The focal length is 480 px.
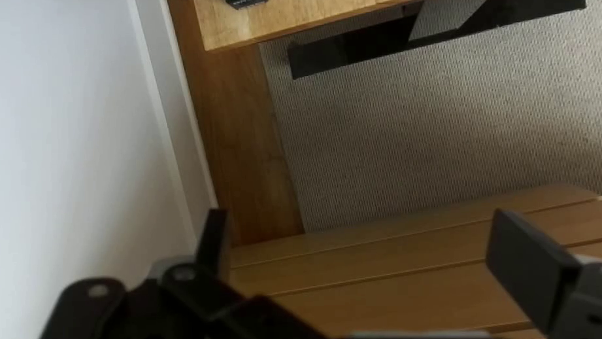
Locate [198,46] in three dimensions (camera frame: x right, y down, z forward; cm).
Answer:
(-28.5, -34.1, 131.4)

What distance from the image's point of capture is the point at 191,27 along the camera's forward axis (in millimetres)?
1311

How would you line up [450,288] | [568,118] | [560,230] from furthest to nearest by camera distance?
1. [568,118]
2. [560,230]
3. [450,288]

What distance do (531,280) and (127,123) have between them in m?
0.944

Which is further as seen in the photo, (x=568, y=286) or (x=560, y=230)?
(x=560, y=230)

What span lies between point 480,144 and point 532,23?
295 millimetres

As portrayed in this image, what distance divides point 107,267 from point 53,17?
1.468 feet

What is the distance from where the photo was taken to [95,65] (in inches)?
35.84

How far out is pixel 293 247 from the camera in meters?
1.133

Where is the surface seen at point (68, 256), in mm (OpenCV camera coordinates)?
(-361, 136, 719)

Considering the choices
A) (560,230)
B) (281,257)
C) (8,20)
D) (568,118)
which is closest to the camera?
(8,20)

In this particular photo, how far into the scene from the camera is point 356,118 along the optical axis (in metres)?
1.244

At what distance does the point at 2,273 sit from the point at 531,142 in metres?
1.106

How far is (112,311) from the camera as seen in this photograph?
0.099 metres

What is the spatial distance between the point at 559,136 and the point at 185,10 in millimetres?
991

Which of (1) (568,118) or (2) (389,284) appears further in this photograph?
(1) (568,118)

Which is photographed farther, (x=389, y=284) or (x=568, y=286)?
(x=389, y=284)

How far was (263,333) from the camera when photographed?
0.088 metres

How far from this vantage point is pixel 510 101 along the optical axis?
46.19 inches

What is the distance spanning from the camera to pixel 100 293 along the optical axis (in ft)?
0.337

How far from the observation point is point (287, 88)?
1.275 meters

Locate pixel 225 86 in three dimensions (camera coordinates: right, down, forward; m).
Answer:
(-0.208, -0.229, 1.309)

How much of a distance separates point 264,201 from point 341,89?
0.362m
